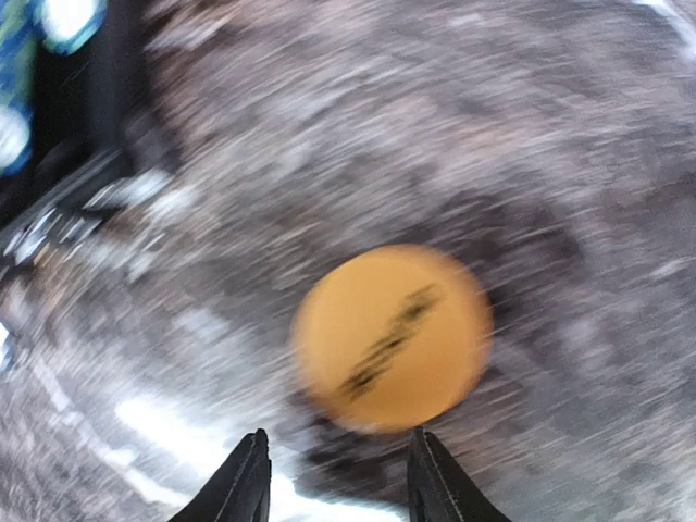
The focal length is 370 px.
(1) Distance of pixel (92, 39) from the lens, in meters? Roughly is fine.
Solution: 0.12 m
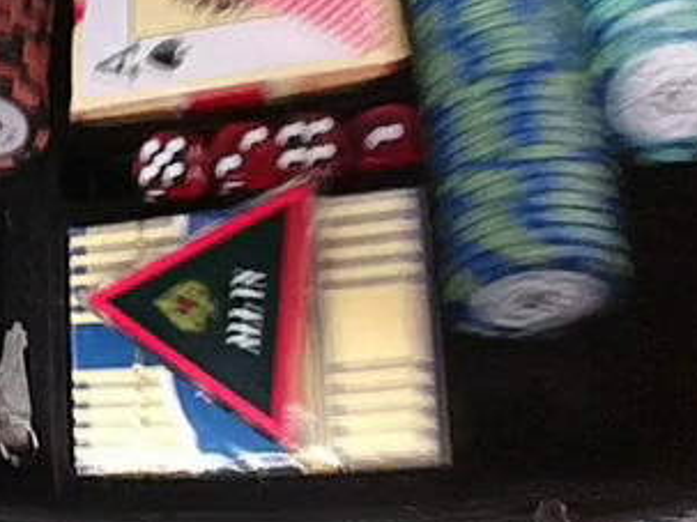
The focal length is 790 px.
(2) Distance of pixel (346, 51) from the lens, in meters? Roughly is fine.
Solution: 0.20 m
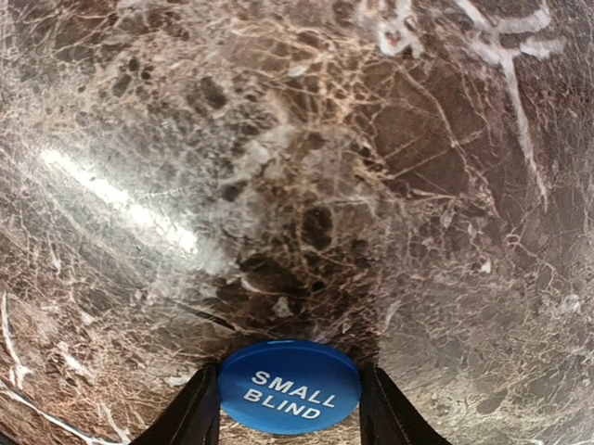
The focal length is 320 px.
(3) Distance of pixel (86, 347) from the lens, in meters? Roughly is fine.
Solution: 0.09 m
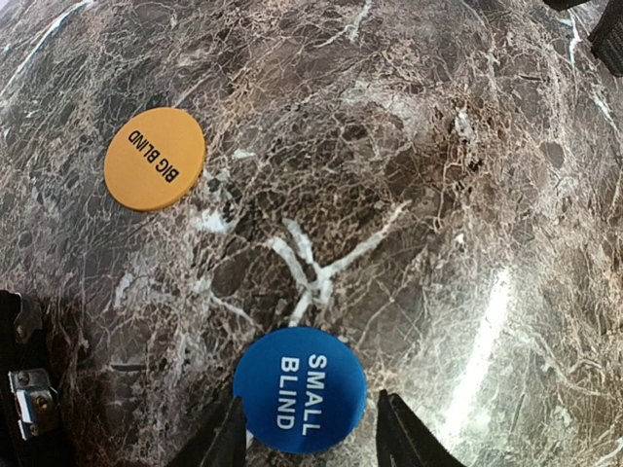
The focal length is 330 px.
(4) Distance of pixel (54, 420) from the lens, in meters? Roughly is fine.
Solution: 0.10 m
